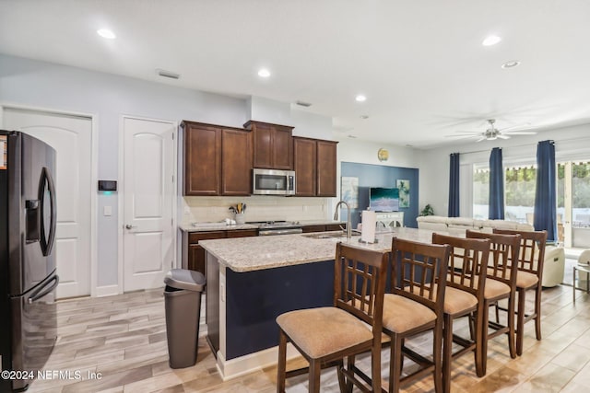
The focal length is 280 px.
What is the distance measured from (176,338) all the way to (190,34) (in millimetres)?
2724

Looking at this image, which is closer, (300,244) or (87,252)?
(300,244)

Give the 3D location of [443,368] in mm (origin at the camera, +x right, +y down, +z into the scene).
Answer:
(957, 1108, 1819)

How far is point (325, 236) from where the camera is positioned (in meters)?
2.98

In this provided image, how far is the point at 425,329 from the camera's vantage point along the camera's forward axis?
169cm

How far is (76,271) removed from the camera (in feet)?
11.7

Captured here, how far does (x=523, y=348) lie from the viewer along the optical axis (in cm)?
249

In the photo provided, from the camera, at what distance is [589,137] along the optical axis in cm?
575

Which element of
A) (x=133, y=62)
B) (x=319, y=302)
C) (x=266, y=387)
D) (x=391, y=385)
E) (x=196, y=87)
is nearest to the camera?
(x=391, y=385)

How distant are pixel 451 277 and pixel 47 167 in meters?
3.30

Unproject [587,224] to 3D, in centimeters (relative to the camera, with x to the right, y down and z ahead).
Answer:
(622, 59, 602)

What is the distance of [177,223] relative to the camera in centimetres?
414

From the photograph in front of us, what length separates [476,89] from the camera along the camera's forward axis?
4.06 metres

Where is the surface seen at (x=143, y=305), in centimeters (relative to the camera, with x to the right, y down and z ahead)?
(-183, 131, 341)

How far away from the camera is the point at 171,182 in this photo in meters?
4.10

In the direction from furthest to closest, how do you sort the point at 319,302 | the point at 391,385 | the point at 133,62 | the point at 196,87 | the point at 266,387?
the point at 196,87, the point at 133,62, the point at 319,302, the point at 266,387, the point at 391,385

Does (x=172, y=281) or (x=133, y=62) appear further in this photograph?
(x=133, y=62)

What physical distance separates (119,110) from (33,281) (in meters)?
2.51

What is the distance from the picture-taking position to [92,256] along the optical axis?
143 inches

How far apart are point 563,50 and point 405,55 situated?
1605mm

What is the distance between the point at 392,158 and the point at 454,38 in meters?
5.70

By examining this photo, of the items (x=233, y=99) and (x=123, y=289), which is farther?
(x=233, y=99)

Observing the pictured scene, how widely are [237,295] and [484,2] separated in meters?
2.98
